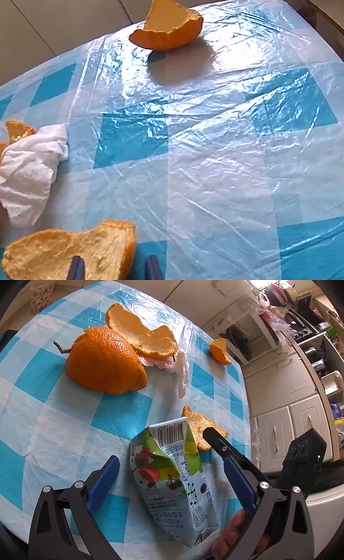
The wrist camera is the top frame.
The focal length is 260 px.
Operator: Need the camera-distance difference: the spot at pixel (244, 69) minus the white tissue at (28, 174). Tell me briefly.
Robot: That's about 1.8 inches.
Operator: The spot at pixel (244, 69) to the white tissue at (28, 174), how far? Tell me briefly.
Robot: The distance is about 6.8 inches.
Operator: Give the depth of the spot at pixel (188, 126) relative to the camera. Tell me briefly.
Robot: Roughly 6.9 inches from the viewpoint.
